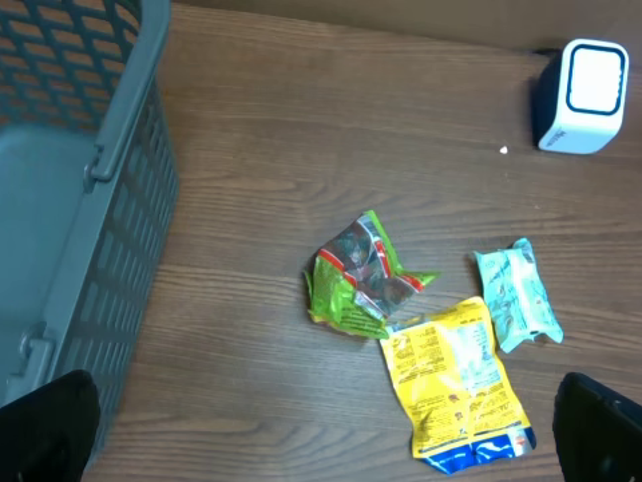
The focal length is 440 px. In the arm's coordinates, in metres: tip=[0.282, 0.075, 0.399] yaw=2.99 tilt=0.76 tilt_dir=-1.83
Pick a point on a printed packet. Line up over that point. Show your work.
Printed packet: at (361, 285)
Spot straight below the gripper: (279, 380)
Offset right in the image: about 0.084 m
Offset up in the image: about 0.100 m
Image right, in the arm's axes = (cos(yaw), sin(yaw)) = (cos(2.99), sin(2.99)) = (-0.989, 0.151)
Image up, in the arm's axes = (-sin(yaw), cos(yaw)) = (-0.151, -0.989)
Move = offset right * image right + offset up * image up = 0.084 * (-0.989, 0.151) + 0.100 * (-0.151, -0.989) = (-0.098, -0.086) m
Target = tip + move = (0.282, 0.075) + (-0.098, -0.086) = (0.184, -0.011) m
Distance to move = sqrt((-0.098)^2 + (-0.086)^2) = 0.130 m
Lined up already (within 0.02 m)? 0.130 >= 0.02, so no
